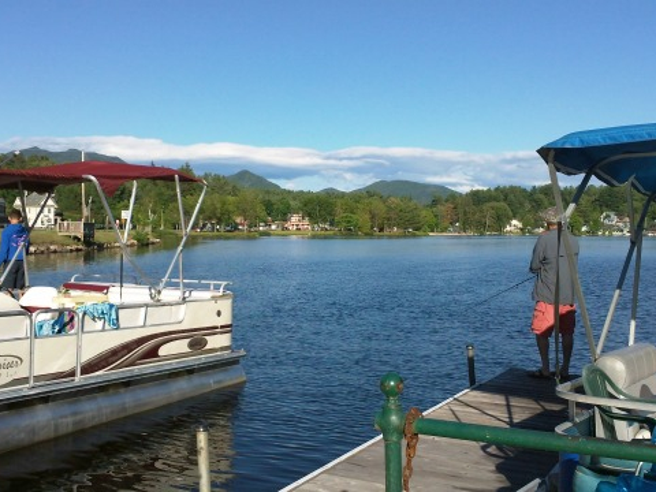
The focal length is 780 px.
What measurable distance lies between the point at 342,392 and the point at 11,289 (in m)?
6.47

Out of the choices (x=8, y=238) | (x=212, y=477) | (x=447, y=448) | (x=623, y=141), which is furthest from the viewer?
(x=8, y=238)

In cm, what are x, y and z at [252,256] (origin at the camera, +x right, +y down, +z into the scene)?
(-744, 101, 7587)

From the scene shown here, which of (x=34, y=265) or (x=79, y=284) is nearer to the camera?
(x=79, y=284)

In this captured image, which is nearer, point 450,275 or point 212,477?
point 212,477

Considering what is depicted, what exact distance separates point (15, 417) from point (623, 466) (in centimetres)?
813

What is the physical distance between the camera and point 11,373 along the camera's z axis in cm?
1024

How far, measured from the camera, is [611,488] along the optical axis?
172 inches

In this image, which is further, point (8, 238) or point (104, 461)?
point (8, 238)

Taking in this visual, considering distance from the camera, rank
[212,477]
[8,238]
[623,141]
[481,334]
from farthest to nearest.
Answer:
[481,334] → [8,238] → [212,477] → [623,141]

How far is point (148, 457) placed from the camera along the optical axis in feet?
35.2

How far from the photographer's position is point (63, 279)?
122 feet

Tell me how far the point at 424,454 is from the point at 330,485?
4.26 ft

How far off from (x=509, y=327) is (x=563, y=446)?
73.3ft

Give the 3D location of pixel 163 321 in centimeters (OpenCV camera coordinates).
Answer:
(-278, 128, 1302)

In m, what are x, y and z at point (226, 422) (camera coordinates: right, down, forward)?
(-1.67, 2.91, 12.70)

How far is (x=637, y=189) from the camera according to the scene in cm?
766

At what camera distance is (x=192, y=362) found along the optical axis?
13541 millimetres

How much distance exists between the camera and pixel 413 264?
63712 millimetres

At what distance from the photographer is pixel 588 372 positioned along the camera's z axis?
4960 mm

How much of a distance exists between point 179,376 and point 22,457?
3.60 metres

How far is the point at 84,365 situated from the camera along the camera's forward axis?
11.4 metres

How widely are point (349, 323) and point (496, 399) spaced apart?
612 inches
